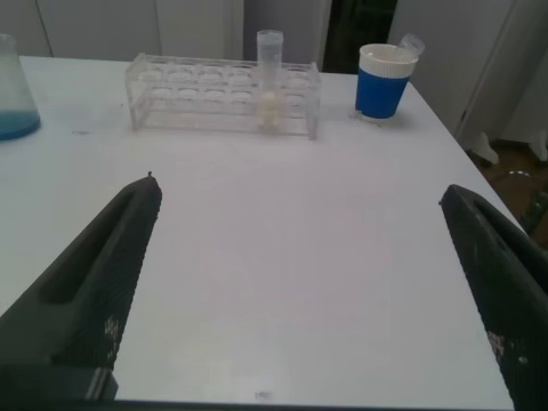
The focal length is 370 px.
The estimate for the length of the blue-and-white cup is 0.102 meters.
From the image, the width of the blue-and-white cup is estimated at 0.066 meters.
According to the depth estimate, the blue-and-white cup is 0.514 meters from the camera.
